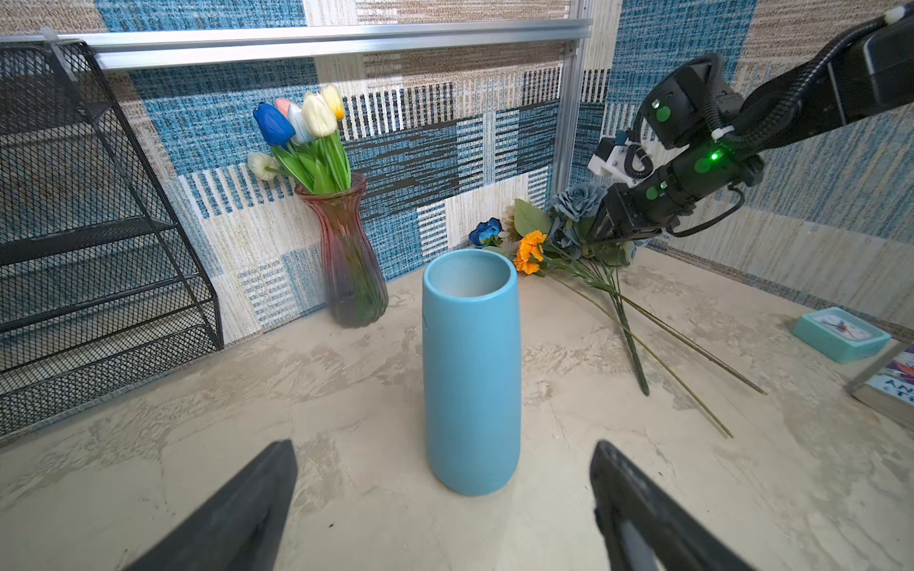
Question: Using a camera frame where z increases straight out from the lens, is the z value of the blue vase smaller than that of the orange flower at (534, 239)?
Answer: Yes.

Question: If a photographer sorted just the blue vase and the orange flower at (534, 239) into near and far layers, would the orange flower at (534, 239) go in the background or the foreground?
Answer: The background.

